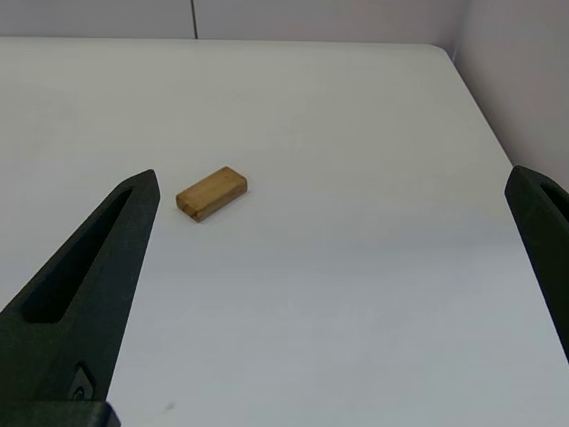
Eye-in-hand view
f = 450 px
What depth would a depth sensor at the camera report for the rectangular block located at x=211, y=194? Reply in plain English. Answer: 39.4cm, roughly.
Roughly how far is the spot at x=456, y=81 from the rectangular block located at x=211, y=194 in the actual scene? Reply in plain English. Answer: About 39.3cm apart.
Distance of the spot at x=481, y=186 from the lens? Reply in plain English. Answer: Looks like 42.7cm.
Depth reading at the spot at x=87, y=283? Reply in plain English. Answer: Approximately 8.6cm.
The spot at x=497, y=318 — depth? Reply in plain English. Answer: Depth: 31.5cm.
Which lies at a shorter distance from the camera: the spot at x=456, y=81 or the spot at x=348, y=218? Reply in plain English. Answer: I'd say the spot at x=348, y=218.
